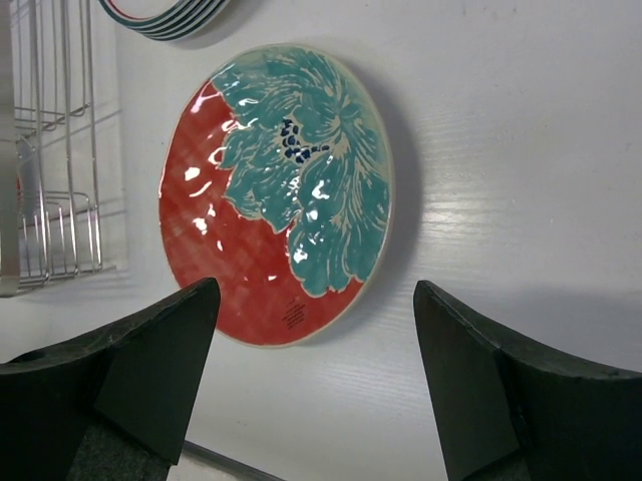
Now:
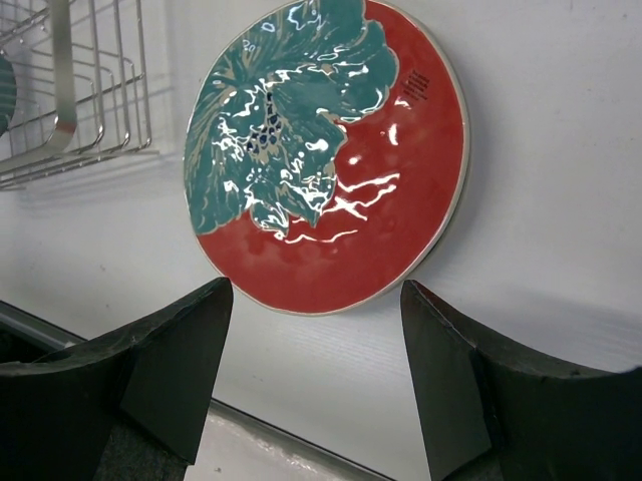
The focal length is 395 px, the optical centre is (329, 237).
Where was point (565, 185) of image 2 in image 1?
[491, 182]
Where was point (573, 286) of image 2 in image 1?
[518, 284]
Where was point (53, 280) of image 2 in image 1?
hidden
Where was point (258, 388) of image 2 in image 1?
[243, 433]
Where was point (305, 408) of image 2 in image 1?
[288, 449]
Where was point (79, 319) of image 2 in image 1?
hidden
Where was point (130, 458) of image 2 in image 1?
on the gripper
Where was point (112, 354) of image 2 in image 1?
on the gripper
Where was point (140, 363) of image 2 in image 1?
on the gripper
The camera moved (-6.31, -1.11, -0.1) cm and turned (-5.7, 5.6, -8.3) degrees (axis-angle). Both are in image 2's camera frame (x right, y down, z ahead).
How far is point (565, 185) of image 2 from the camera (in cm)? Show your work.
Same point in image 1: (491, 182)
Lens distortion: small
With the camera's turn undone = (491, 182) rotated by (5.7, -5.6, 8.3) degrees = (459, 165)
Parallax in x = 459 - 565 = -106 px
Pixels from centre = 459 - 329 = 130 px
Depth = (focal length * move right - pixels from centre * move ahead) / parallax = (395 * (-6.31) - 130 * (-0.1)) / (-106) = (-2492.45 - (-13)) / (-106) = -2479.45 / (-106) = 23.4 cm
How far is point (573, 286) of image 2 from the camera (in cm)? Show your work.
Same point in image 1: (518, 284)
Lens distortion: small
With the camera's turn undone = (518, 284) rotated by (5.7, -5.6, 8.3) degrees = (466, 266)
Parallax in x = 466 - 573 = -107 px
Pixels from centre = 466 - 329 = 137 px
Depth = (focal length * move right - pixels from centre * move ahead) / parallax = (395 * (-6.31) - 137 * (-0.1)) / (-107) = (-2492.45 - (-13.7)) / (-107) = -2478.75 / (-107) = 23.2 cm
